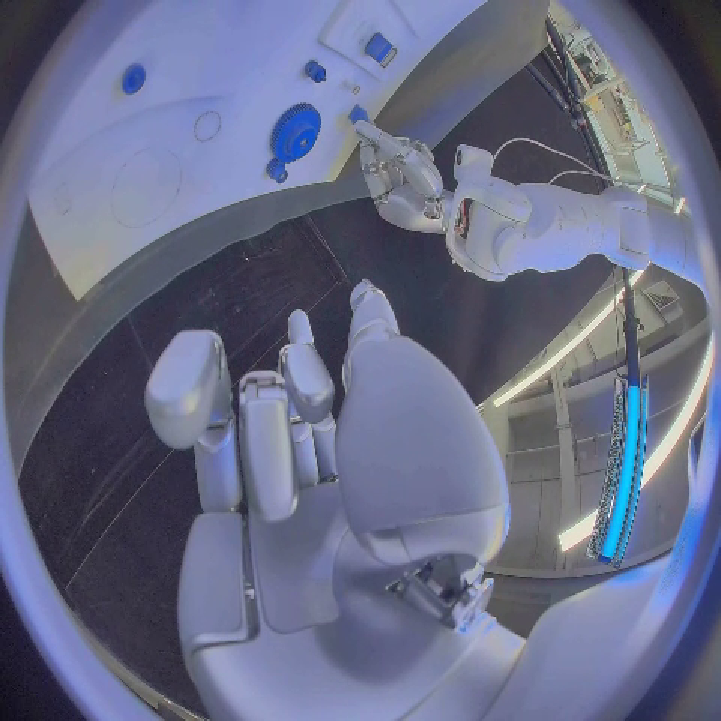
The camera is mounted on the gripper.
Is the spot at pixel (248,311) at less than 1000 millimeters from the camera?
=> Yes.
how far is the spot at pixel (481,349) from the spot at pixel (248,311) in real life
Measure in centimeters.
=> 104.2
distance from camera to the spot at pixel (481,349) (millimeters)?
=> 891
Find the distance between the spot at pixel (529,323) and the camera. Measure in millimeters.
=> 748
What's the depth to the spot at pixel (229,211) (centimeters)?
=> 18.8
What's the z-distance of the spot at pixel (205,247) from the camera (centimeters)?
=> 20.0
